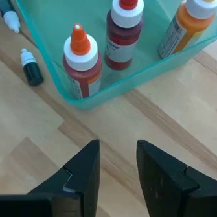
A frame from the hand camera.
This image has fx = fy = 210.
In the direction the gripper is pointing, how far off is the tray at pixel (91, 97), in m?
0.097 m

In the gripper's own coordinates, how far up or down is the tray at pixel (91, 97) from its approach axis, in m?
0.002 m up

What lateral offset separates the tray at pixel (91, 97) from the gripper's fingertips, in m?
0.021 m to the left

